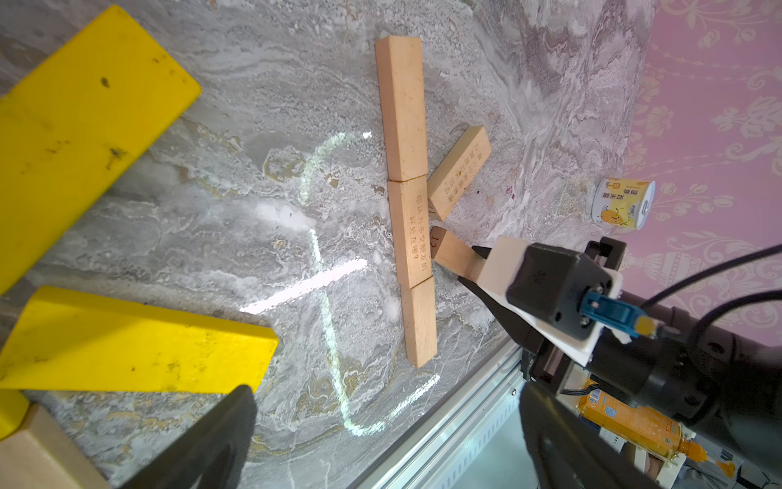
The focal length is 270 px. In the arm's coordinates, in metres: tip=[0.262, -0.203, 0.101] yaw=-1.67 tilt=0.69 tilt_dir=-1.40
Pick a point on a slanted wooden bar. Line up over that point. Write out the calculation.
Slanted wooden bar: pixel (459, 171)
Spot straight below the gripper: (293, 294)
Offset right in the picture ≈ 0.130 m
Offset up in the picture ≈ 0.061 m
Picture right, in the arm's axes = (cos(yaw), sin(yaw)) = (cos(-1.67), sin(-1.67)) = (-0.099, -0.995)
Picture up, in the arm's axes = (-sin(yaw), cos(yaw)) = (0.995, -0.099)
Move = offset right · picture right + offset up · picture up = 0.130 · (-0.099, -0.995) + 0.061 · (0.995, -0.099) = (0.048, -0.135) m
Goal = tip + move = (0.262, -0.203) + (0.048, -0.135) = (0.310, -0.338) m
Distance to move = √(0.048² + (-0.135)²) = 0.143 m
Lined up before the move (within 0.02 m)? 0.143 ≥ 0.02, so no
